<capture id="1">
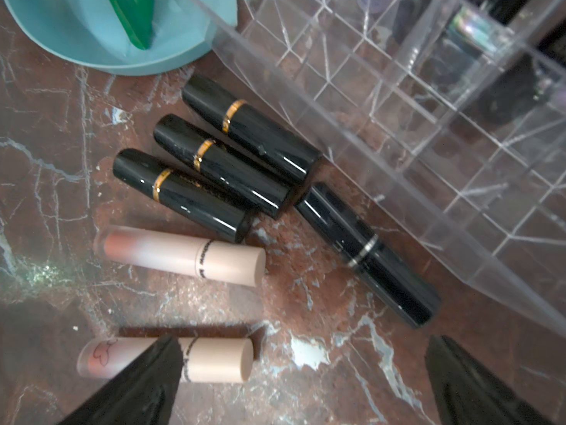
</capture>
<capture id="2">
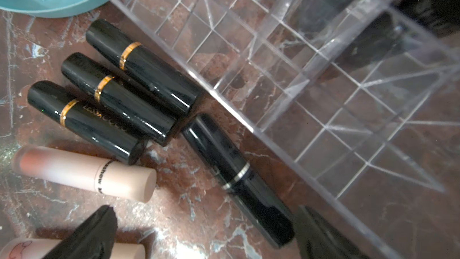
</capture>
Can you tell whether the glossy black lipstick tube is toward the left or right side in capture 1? right
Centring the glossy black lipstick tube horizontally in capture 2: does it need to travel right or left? right
